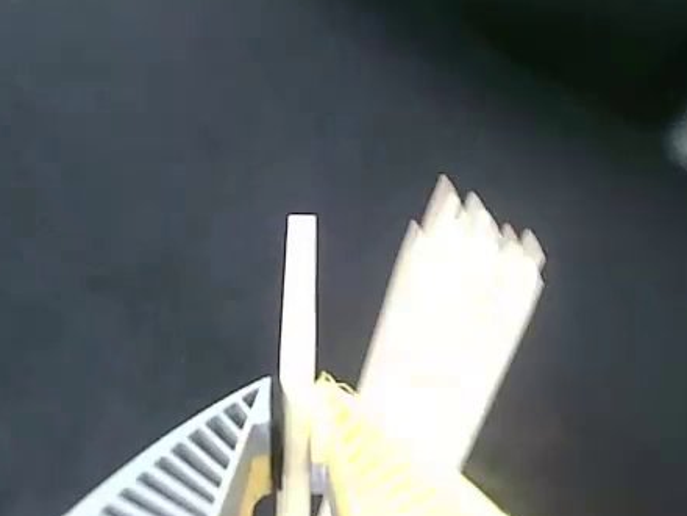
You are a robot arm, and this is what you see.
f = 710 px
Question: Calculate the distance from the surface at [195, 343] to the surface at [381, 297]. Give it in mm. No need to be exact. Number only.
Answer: 101

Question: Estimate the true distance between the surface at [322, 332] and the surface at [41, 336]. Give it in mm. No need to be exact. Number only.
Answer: 142

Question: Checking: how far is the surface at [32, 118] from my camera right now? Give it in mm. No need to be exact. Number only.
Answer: 391

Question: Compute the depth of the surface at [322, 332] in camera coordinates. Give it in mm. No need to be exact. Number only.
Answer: 369

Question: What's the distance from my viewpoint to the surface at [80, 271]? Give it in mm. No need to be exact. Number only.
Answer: 365

